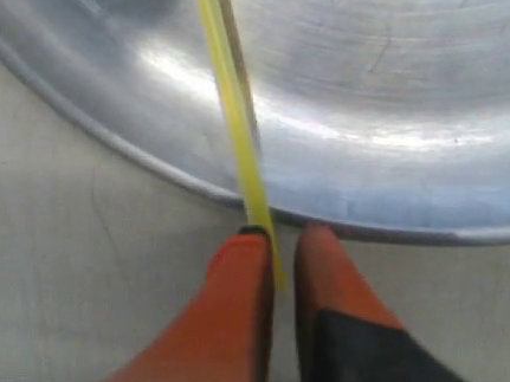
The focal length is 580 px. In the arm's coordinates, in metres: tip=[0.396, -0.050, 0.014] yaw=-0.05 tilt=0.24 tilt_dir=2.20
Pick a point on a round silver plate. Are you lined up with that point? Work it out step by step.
Round silver plate: at (450, 14)
Spot straight below the gripper: (300, 231)
Offset right in the image ≈ 0.033 m
Offset up in the image ≈ 0.051 m
Image right, in the arm's axes = (cos(yaw), sin(yaw)) = (cos(-0.05), sin(-0.05)) = (0.999, -0.050)
Image up, in the arm's axes = (-sin(yaw), cos(yaw)) = (0.050, 0.999)
Move = offset right · image right + offset up · image up = 0.033 · (0.999, -0.050) + 0.051 · (0.050, 0.999) = (0.036, 0.049) m
Goal = tip + move = (0.396, -0.050) + (0.036, 0.049) = (0.432, -0.001) m
Distance to move = √(0.036² + 0.049²) = 0.061 m
Lined up (within 0.02 m)? 0.061 ≥ 0.02, so no
